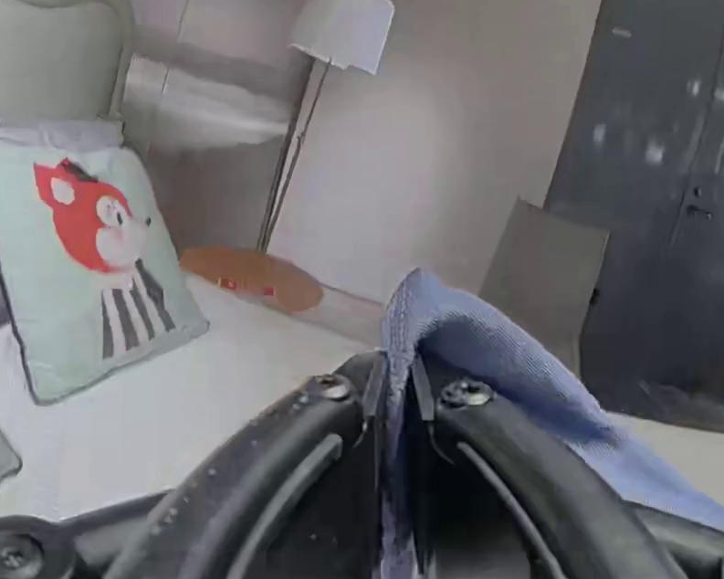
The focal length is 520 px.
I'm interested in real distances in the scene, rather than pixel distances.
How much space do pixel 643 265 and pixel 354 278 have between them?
151.6 centimetres

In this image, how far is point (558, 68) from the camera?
225.7cm

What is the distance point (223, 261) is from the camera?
1.743 meters

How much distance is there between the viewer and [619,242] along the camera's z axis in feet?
8.024

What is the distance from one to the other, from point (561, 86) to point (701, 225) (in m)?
1.056

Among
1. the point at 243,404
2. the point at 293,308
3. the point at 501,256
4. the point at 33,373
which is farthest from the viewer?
the point at 501,256

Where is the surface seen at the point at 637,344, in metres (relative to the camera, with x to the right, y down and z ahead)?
(1.464, 0.371, 2.586)

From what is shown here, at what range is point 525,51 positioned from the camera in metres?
2.272

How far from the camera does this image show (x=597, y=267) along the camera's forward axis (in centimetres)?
167.1

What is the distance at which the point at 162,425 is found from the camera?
2.438 feet

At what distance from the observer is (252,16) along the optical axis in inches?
70.27

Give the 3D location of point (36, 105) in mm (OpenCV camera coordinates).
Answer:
(-714, -344, 941)

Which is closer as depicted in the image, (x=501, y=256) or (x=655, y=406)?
(x=501, y=256)

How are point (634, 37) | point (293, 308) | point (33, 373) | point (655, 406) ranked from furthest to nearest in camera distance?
point (655, 406), point (634, 37), point (293, 308), point (33, 373)

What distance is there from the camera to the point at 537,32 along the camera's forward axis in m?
2.230

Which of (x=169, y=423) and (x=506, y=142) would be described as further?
(x=506, y=142)

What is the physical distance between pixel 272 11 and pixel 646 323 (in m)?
2.427

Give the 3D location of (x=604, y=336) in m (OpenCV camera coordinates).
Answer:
(1.276, 0.306, 2.612)

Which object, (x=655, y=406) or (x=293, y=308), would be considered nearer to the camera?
(x=293, y=308)

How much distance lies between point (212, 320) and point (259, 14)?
1365 mm

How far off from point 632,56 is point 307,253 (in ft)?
6.500

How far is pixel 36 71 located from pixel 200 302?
619mm

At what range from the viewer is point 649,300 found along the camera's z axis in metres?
2.500
